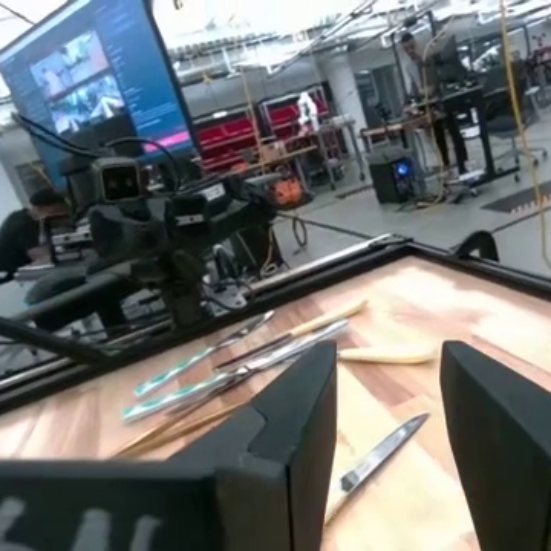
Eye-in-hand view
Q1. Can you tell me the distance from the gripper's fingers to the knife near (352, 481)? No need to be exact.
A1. 274 mm

